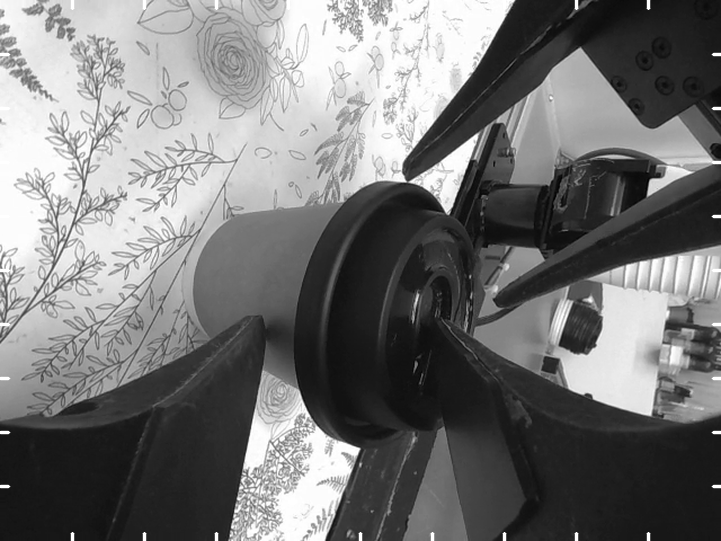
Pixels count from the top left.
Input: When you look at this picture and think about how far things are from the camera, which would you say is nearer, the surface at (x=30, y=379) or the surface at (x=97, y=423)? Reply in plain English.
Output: Should be the surface at (x=97, y=423).
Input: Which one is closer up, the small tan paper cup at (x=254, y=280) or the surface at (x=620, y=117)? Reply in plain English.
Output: The small tan paper cup at (x=254, y=280) is nearer.
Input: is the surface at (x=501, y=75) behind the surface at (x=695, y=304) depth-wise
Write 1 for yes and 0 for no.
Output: 0
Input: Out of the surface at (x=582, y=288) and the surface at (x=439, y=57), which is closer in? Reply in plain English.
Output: the surface at (x=439, y=57)
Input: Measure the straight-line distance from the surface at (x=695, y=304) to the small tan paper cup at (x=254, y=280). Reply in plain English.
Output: It's about 278.3 centimeters.
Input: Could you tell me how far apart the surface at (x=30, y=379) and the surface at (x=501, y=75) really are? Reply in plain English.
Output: Somewhere around 18.0 centimeters.
